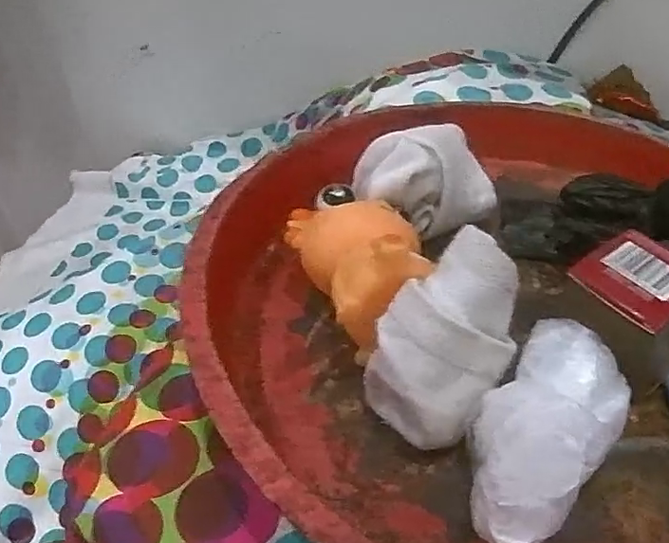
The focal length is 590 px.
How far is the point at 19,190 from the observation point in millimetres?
910

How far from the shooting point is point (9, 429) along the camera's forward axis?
1.143 ft

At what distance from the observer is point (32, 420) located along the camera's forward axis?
35.5 cm

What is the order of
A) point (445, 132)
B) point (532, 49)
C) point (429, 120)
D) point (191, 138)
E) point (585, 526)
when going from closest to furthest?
point (585, 526) < point (445, 132) < point (429, 120) < point (532, 49) < point (191, 138)

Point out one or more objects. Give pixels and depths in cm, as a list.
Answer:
- orange toy [361, 255]: 21.2 cm
- white plastic wad [548, 431]: 15.3 cm
- red box [640, 286]: 19.9 cm

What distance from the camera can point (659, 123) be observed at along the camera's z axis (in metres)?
0.450

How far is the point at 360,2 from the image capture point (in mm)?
527

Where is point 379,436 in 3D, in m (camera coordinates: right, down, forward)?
(0.016, 0.059, 0.204)

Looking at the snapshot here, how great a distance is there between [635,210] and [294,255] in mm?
169

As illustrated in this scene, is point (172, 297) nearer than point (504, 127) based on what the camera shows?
No

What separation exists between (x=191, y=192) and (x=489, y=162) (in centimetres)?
35.2

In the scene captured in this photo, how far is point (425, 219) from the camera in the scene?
0.280m

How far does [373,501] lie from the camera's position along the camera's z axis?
0.182 metres

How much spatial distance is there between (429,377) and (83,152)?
759 mm

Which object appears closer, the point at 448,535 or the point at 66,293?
the point at 448,535

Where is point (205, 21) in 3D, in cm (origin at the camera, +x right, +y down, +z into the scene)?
(-13.9, -28.3, 59.9)

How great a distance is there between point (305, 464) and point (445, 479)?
49 mm

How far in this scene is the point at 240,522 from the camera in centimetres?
17.7
